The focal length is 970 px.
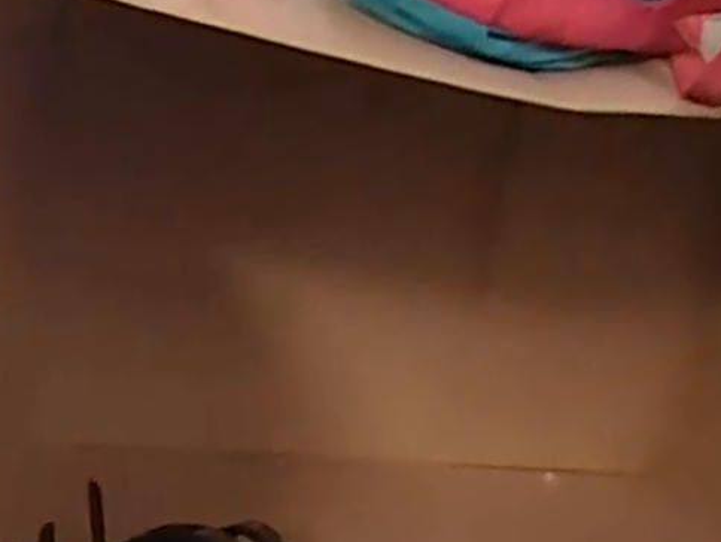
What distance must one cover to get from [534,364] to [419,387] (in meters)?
0.17

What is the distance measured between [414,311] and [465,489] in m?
0.19

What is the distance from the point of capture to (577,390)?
0.88 meters

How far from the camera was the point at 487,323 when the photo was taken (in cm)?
96.2

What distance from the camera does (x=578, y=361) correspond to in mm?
866

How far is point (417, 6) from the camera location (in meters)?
0.52

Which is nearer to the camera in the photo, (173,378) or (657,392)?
(657,392)

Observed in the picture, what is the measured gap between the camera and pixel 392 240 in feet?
3.39

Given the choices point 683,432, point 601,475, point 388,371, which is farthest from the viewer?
point 388,371

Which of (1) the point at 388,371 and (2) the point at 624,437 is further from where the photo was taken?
(1) the point at 388,371

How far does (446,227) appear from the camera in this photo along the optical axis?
38.40 inches

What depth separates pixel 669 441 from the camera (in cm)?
79.1

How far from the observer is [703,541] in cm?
78.3

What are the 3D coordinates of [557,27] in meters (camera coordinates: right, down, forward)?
(0.107, -0.132, 0.533)

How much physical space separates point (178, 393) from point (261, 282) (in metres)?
0.17

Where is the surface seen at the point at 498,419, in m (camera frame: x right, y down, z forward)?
(0.133, 0.143, 0.974)

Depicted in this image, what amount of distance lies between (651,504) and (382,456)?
0.34m

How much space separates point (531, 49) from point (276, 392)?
69.2 cm

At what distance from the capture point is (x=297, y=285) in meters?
1.12

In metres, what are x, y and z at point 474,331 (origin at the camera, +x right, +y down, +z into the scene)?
(0.111, 0.059, 0.977)

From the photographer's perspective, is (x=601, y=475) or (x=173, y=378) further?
(x=173, y=378)

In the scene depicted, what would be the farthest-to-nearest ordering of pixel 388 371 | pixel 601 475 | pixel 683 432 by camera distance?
1. pixel 388 371
2. pixel 601 475
3. pixel 683 432

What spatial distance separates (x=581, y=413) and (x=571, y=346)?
0.06 meters
